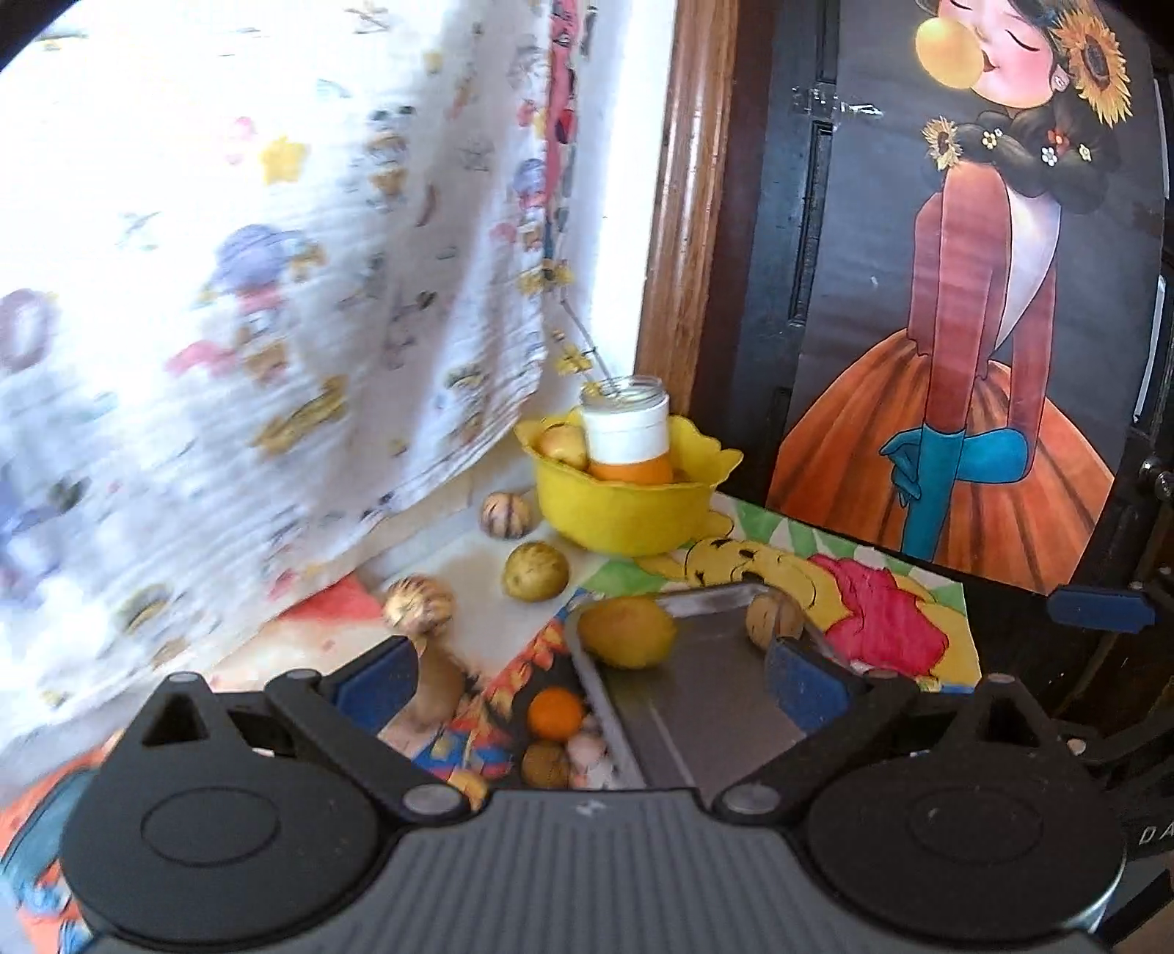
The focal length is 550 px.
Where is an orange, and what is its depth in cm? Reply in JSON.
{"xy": [556, 713], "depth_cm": 31.8}
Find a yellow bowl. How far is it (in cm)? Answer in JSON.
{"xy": [617, 518], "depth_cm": 48.2}
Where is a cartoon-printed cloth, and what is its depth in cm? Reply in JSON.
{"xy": [271, 236], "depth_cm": 21.2}
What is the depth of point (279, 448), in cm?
26.4
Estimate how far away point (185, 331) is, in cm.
19.0
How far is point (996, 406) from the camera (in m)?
0.644
